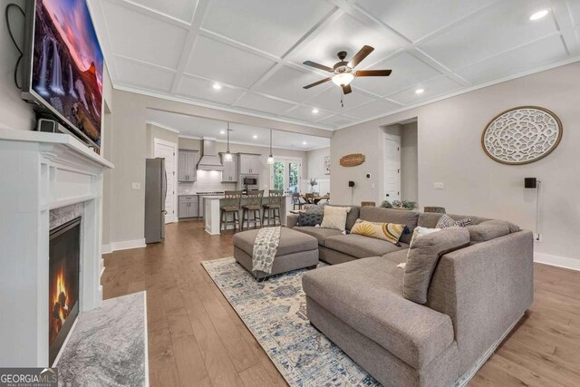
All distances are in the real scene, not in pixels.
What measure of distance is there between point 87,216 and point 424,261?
270 cm

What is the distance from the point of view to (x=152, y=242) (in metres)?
4.48

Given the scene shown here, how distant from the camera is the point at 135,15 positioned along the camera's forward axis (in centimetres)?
231

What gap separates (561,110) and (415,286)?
155 inches

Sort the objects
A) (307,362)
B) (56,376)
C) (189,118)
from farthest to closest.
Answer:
(189,118)
(307,362)
(56,376)

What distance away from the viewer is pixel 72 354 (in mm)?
1523

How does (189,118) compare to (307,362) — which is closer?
(307,362)

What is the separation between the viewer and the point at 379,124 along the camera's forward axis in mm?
5520

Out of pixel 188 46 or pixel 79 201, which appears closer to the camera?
pixel 79 201

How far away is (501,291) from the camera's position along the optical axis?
160 cm

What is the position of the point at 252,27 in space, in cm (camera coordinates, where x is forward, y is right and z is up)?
(248, -41, 181)

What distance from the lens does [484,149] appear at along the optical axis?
12.7 ft

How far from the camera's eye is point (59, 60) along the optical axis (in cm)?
124

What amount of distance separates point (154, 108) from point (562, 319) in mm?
5984

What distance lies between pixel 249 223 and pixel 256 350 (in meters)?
4.74

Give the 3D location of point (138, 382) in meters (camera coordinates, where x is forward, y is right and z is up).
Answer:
(1.34, -0.90, -1.11)

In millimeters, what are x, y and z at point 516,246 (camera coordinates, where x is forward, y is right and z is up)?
(1765, 1753, -415)

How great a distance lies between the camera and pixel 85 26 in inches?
70.4

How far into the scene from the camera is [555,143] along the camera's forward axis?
126 inches

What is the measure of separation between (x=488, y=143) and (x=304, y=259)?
3669mm

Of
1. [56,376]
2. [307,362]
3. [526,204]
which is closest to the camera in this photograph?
[56,376]

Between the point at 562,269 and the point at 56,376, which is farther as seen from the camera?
the point at 562,269

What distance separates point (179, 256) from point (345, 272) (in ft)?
9.62
